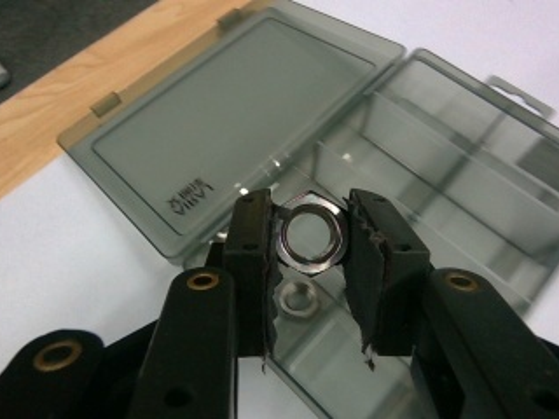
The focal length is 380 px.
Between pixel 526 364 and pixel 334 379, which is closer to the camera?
pixel 526 364

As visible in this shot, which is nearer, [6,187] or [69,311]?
[69,311]

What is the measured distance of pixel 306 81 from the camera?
0.270 meters

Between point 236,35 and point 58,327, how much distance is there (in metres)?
0.235

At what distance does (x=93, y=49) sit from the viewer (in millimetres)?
319

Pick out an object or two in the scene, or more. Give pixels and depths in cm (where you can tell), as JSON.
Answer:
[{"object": "open smoky-grey plastic compartment box", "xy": [463, 166], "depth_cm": 20.7}, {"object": "silver hexagonal metal nut", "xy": [310, 236]}]

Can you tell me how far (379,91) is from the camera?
0.778ft

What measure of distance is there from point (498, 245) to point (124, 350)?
0.728 feet

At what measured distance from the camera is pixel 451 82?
0.769 feet

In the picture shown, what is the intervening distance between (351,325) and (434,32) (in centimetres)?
23.6

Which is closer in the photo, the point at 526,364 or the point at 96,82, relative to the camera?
the point at 526,364

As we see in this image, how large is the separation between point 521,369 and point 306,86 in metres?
0.245

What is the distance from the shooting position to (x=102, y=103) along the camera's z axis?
0.849 feet

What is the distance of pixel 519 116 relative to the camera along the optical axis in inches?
8.57

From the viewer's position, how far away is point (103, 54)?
0.316m

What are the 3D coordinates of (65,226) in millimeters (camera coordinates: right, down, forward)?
(-132, 10, 232)

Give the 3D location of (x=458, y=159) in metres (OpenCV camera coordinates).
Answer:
(0.097, -0.027, 0.206)

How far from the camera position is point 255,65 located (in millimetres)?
279
